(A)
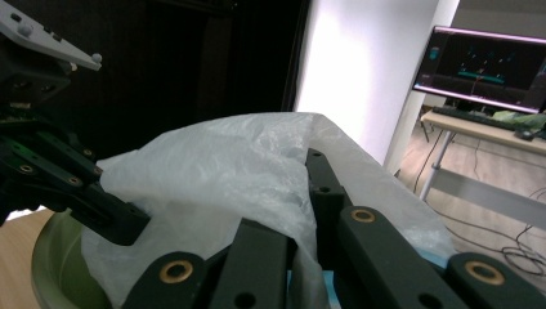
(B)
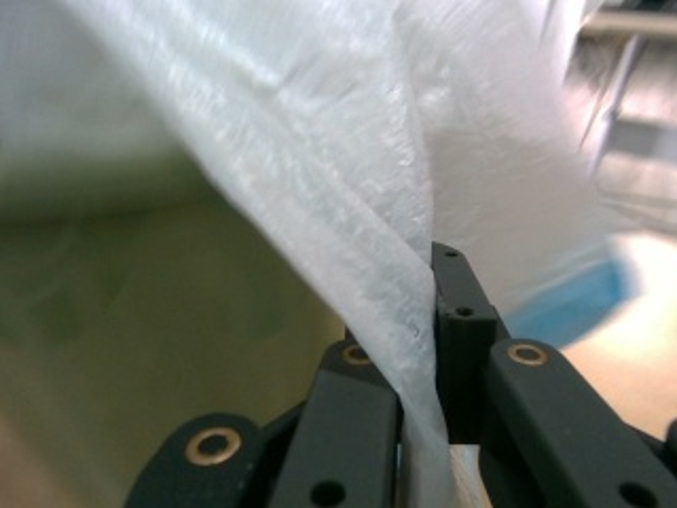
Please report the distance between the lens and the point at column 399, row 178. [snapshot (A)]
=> 2.43m.
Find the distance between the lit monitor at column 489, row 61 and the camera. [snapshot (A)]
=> 1.45m.
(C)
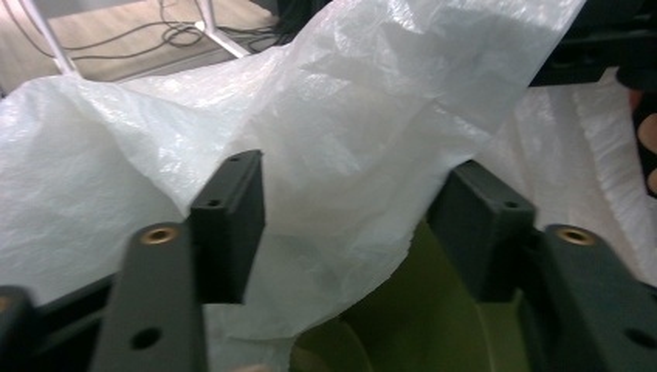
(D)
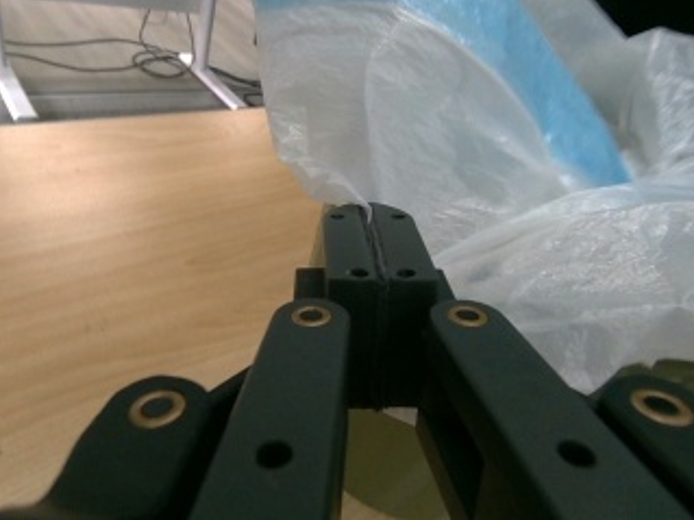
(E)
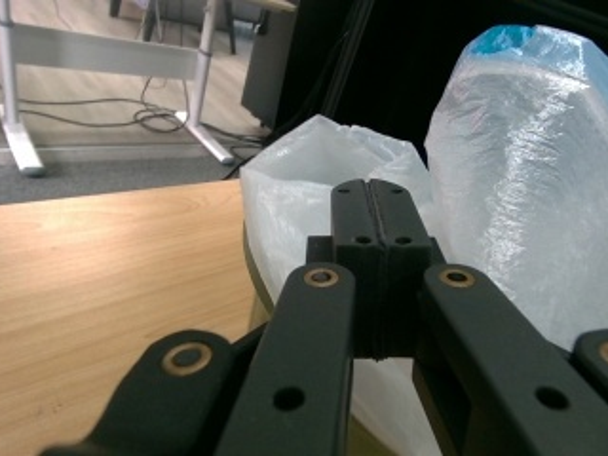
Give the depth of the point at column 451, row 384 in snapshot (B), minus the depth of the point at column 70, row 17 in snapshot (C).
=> -1.87m.
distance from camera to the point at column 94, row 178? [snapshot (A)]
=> 0.18m.
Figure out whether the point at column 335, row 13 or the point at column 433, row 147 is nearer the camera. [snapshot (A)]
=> The point at column 335, row 13.
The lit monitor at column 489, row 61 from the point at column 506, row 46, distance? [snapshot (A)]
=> 0.09m.
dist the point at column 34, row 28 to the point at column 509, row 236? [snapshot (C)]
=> 2.51m.
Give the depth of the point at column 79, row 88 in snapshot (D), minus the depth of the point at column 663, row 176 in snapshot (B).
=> -0.42m.
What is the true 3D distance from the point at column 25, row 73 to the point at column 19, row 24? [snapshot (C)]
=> 0.53m.
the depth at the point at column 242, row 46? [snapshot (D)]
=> 2.43m.
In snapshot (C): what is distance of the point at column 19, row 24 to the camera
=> 1.82m.
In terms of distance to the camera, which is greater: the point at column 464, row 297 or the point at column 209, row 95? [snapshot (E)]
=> The point at column 209, row 95.
